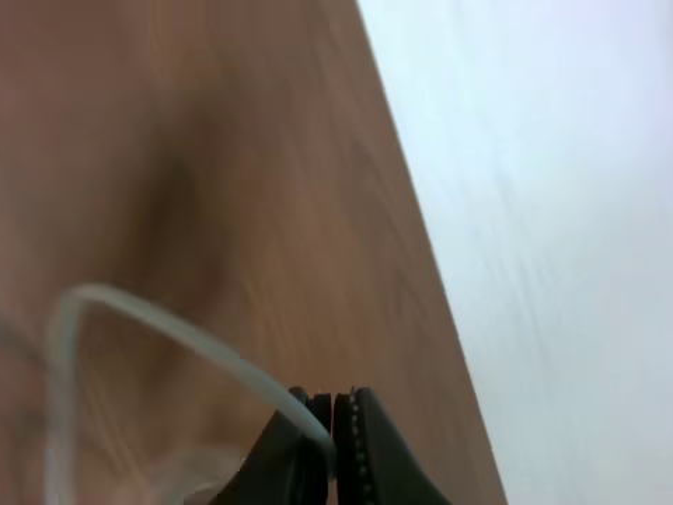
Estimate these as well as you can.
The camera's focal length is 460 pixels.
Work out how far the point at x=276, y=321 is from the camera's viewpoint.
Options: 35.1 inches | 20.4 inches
20.4 inches
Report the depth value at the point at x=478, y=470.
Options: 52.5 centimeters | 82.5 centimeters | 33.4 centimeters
82.5 centimeters
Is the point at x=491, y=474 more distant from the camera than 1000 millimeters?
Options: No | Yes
No
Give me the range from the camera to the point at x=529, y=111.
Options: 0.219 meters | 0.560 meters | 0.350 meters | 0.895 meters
0.560 meters
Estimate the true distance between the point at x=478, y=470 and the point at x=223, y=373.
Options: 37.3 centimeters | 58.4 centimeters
58.4 centimeters
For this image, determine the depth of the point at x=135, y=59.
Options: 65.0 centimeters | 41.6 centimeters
41.6 centimeters
